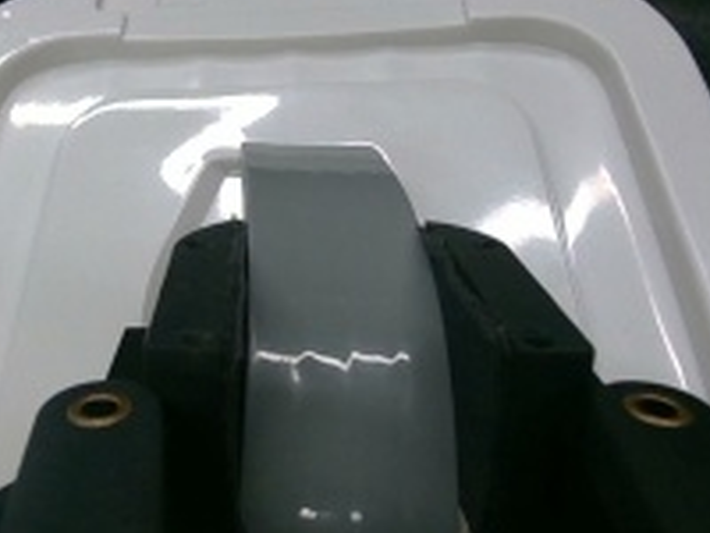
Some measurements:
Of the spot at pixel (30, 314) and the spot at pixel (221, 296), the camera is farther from the spot at pixel (30, 314).
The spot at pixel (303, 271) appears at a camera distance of 0.096 m.
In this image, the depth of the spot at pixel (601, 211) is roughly 0.195 m.
